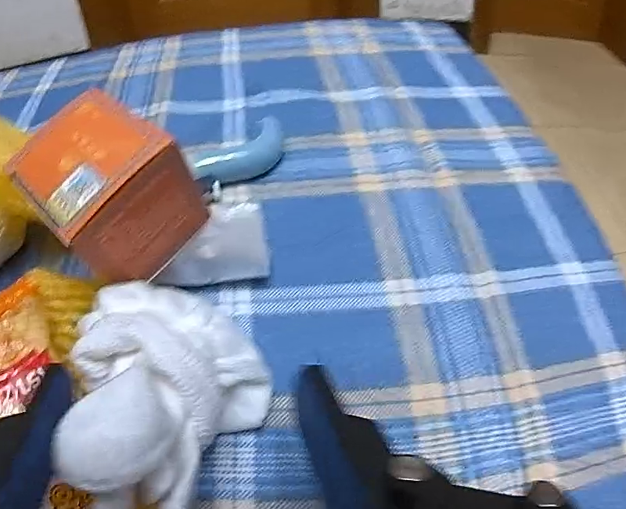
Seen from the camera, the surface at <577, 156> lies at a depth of 121.2 cm.
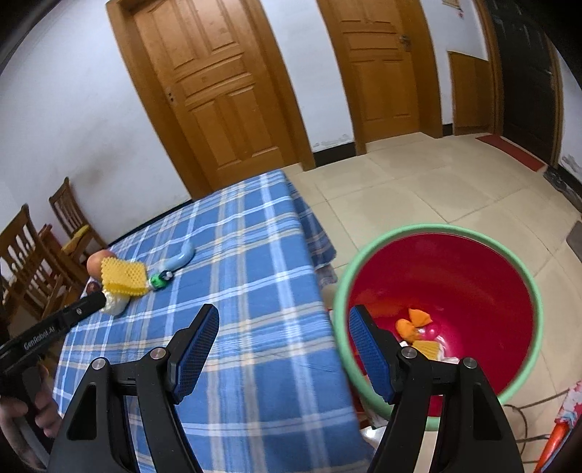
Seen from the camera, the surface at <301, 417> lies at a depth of 13.5 cm.
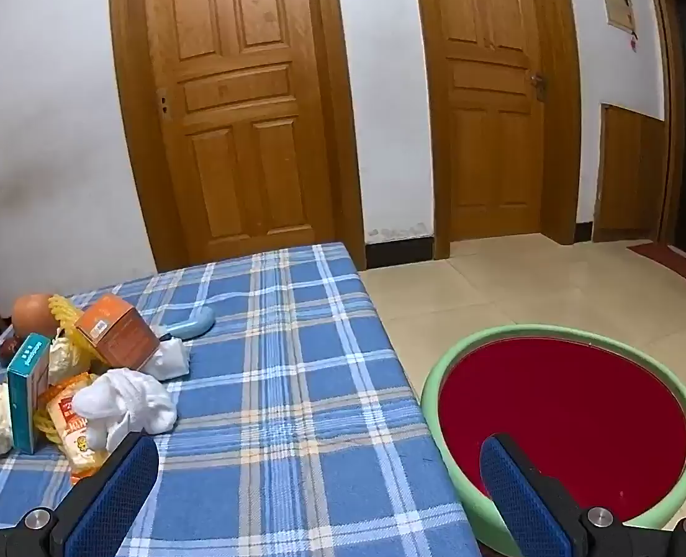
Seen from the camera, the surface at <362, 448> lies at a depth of 21.7 cm.
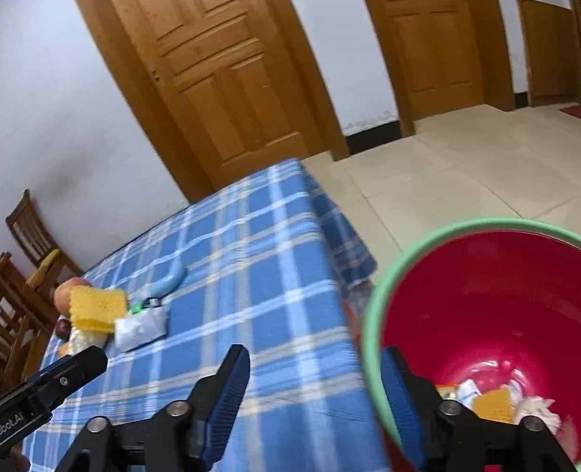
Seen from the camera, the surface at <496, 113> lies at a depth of 152.1 cm.
